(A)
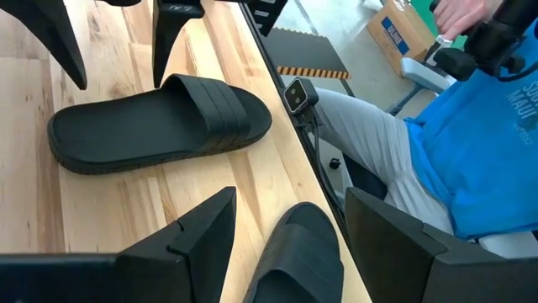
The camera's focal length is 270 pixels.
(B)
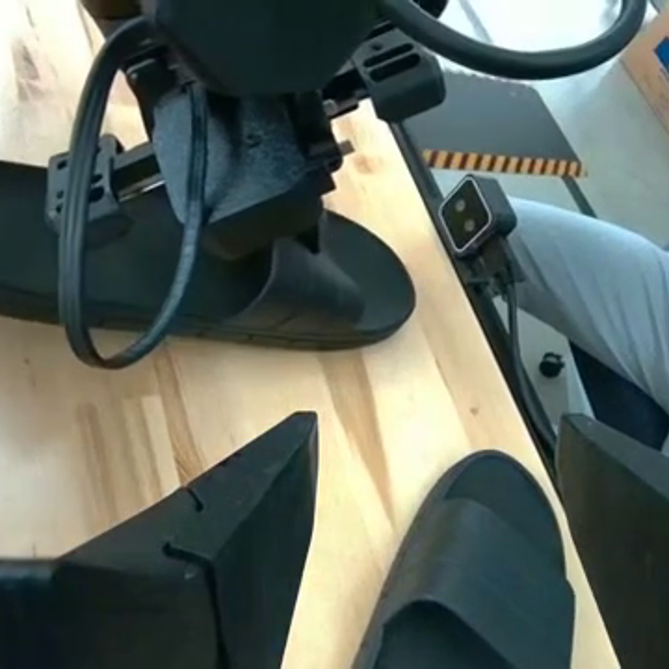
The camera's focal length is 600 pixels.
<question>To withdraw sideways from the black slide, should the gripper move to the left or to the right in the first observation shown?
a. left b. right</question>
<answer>b</answer>
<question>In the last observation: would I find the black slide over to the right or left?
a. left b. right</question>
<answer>b</answer>
